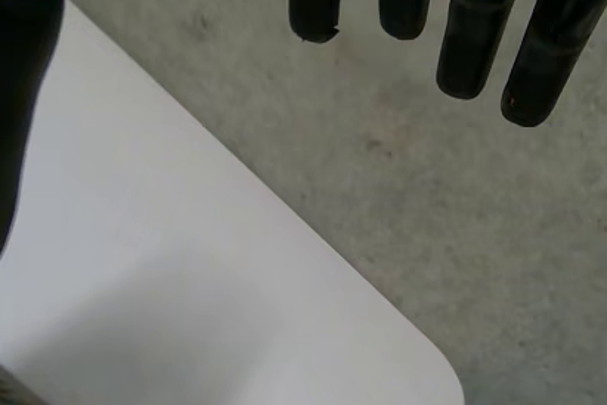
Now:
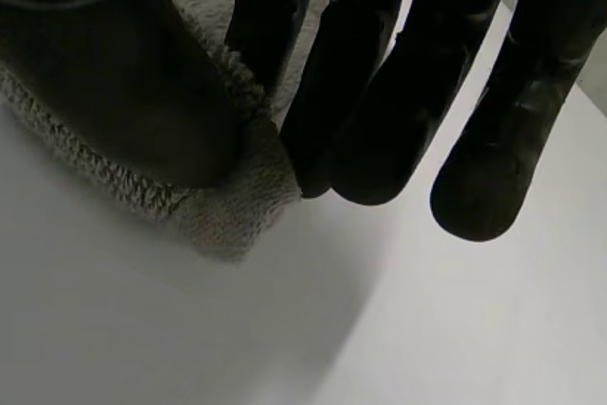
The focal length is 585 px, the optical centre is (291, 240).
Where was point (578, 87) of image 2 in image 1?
[405, 316]
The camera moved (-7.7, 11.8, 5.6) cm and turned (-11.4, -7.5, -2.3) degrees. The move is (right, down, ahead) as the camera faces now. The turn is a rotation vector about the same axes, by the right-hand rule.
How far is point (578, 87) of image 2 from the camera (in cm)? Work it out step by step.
Same point in image 1: (405, 316)
Lens distortion: small
With the camera's turn undone = (405, 316) rotated by (11.4, 7.5, 2.3) degrees = (485, 206)
Shift in y = 206 − 87 = 119 px
Pixels from centre = 206 − 240 = -34 px
Depth = (focal length × move down − pixels from centre × move ahead) / shift = (585 × 11.8 − (-34) × 5.6) / 119 = (6903 − (-190.4)) / 119 = 7093.4 / 119 = 59.6 cm
